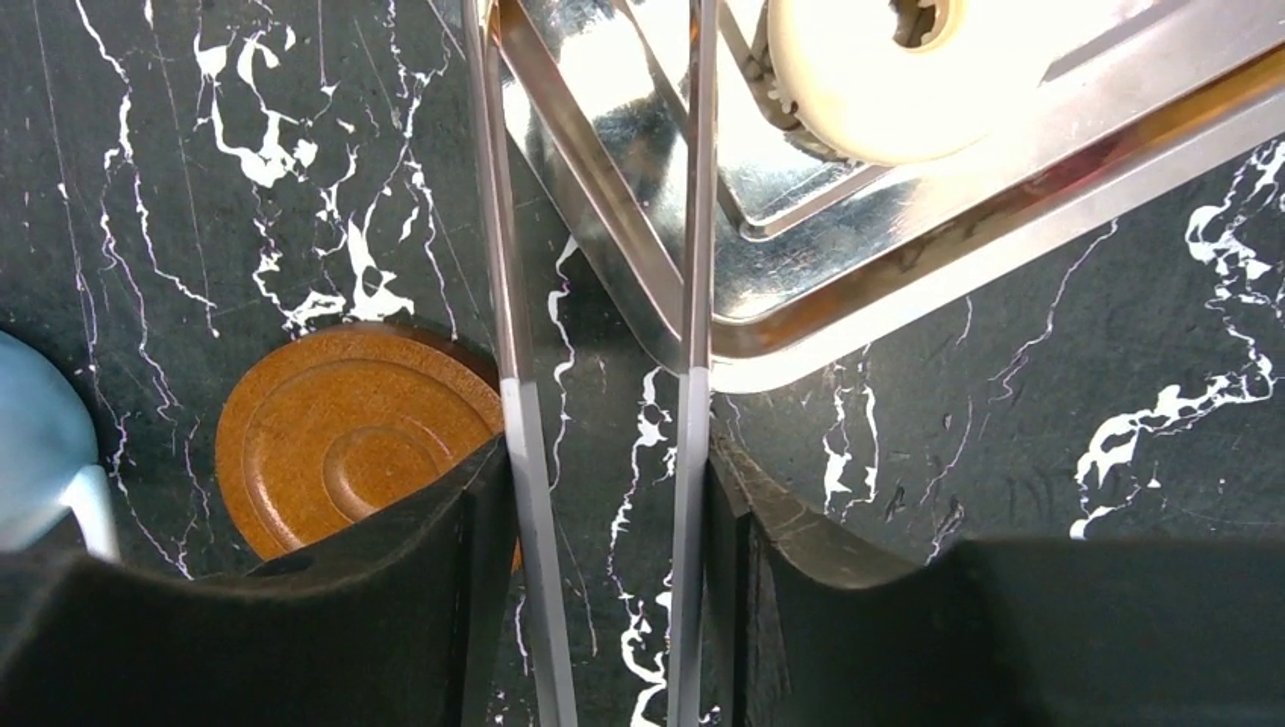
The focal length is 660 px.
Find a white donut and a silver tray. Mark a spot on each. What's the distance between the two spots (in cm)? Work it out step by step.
White donut: pixel (899, 105), depth ~ 15.6 cm
Silver tray: pixel (853, 246), depth ~ 19.8 cm
Offset across the image ~ 2.6 cm
Depth offset = 19.8 - 15.6 = 4.2 cm
Distance = sqrt(offset across the image**2 + depth offset**2) = sqrt(2.6**2 + 4.2**2) = 4.9 cm
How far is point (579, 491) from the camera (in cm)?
23.2
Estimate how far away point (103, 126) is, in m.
0.194
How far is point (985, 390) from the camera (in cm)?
21.3
